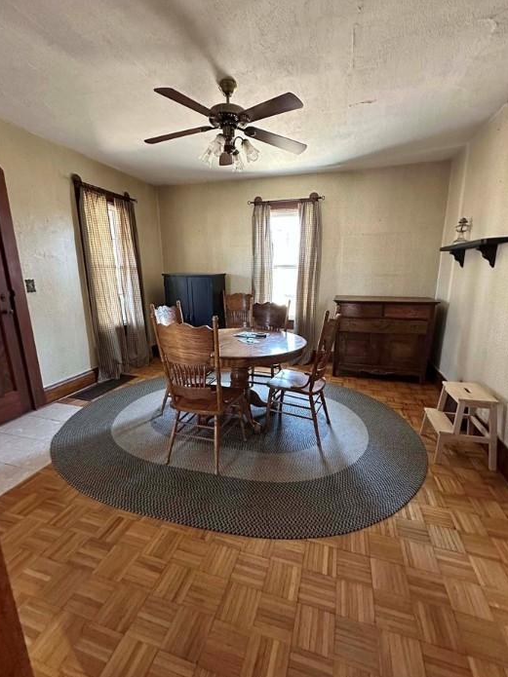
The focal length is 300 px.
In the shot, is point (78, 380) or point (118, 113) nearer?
point (118, 113)

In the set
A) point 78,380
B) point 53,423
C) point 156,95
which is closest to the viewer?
point 156,95

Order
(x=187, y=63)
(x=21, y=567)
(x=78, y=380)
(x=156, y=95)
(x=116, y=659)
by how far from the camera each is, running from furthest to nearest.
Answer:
1. (x=78, y=380)
2. (x=156, y=95)
3. (x=187, y=63)
4. (x=21, y=567)
5. (x=116, y=659)

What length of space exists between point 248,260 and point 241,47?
277 cm

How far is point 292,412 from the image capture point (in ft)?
9.17

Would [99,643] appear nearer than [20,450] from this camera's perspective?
Yes

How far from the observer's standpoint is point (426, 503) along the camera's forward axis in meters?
1.73

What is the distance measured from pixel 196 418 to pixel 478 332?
2.48 metres

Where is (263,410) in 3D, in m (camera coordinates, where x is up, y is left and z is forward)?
(-0.69, -0.09, 2.86)

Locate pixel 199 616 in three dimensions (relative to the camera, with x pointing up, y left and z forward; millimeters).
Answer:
(-1094, 215, 1175)

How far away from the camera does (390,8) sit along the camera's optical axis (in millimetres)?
1411

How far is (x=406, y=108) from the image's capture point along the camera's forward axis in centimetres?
231

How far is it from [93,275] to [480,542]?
3.89 metres

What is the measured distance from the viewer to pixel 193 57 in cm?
173

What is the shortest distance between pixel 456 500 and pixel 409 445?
1.76 feet

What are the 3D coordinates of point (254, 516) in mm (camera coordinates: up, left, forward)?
(-969, -6, 1624)

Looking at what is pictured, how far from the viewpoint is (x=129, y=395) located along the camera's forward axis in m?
3.15

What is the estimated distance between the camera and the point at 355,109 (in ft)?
7.61

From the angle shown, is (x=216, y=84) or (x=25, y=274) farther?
(x=25, y=274)

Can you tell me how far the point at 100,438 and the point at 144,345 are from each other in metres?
1.98

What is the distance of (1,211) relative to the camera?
2.51 metres

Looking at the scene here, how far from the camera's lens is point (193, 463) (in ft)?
6.75

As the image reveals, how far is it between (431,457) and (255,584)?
1.53 m
